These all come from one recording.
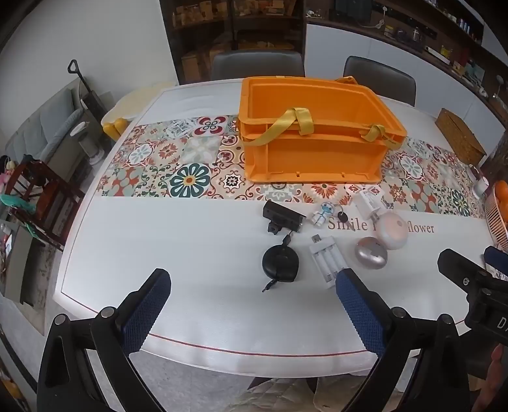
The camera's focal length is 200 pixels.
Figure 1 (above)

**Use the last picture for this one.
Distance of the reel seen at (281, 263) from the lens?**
Approx. 0.279 m

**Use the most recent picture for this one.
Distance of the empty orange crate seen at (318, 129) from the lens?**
Approx. 0.277 m

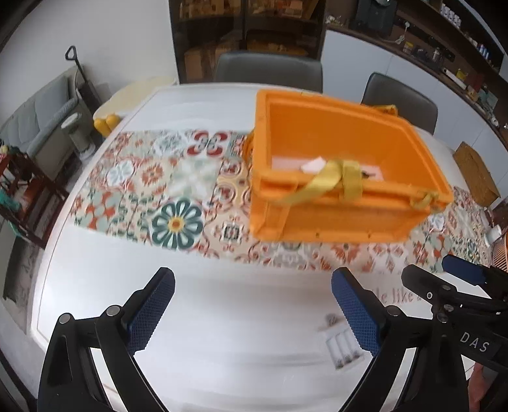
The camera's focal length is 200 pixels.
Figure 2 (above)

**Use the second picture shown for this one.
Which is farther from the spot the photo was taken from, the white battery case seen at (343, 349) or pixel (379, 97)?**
Pixel (379, 97)

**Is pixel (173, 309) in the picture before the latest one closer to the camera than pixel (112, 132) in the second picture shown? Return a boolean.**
True

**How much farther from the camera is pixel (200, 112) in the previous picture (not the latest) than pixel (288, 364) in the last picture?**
0.356 m

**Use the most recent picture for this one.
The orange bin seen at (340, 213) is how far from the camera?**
Approx. 0.246 m

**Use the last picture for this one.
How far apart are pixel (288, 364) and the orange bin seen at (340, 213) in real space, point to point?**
Approx. 0.213 m

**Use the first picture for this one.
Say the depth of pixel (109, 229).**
Approx. 0.348 m

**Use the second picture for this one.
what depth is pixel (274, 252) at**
Approx. 0.287 m

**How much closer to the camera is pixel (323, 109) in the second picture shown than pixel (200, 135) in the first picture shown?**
0.206 m

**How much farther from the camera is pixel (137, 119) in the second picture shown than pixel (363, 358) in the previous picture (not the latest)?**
0.282 m

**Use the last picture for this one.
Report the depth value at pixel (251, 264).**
Approx. 0.276 m

